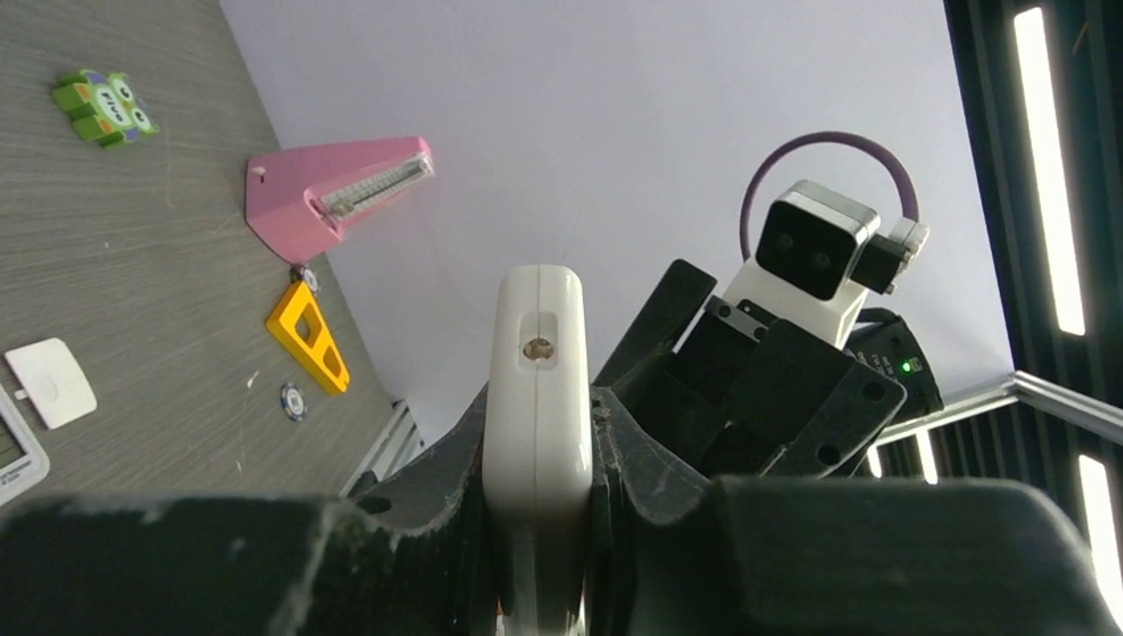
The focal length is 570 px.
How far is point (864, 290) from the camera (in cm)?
25.6
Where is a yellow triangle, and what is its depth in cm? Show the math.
Pixel: (306, 338)
Opposite edges: (283, 295), (326, 391)
Size in pixels = sqrt((326 - 283)^2 + (391 - 295)^2) = 105 px
True size ≈ 11.8 cm
Distance = focal length * true size / size in pixels = 570 * 11.8 / 105 = 64.1 cm
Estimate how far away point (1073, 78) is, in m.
1.84
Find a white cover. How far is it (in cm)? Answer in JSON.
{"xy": [47, 382], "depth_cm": 32.6}
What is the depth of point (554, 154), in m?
0.81
